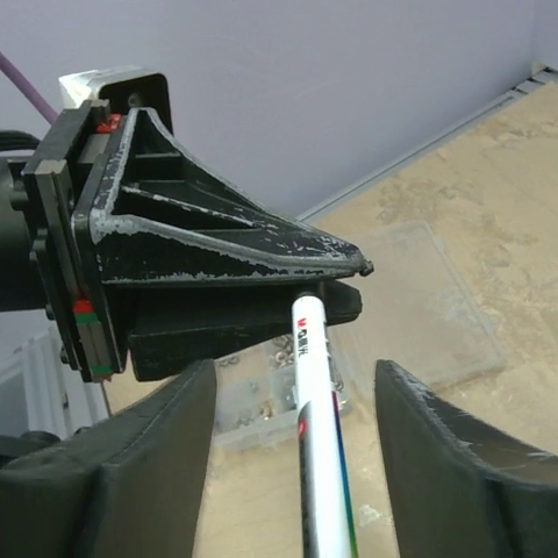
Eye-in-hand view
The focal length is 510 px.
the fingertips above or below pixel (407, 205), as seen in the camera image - Below.
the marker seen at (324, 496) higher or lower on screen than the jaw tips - Lower.
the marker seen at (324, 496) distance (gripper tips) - 5.0cm.
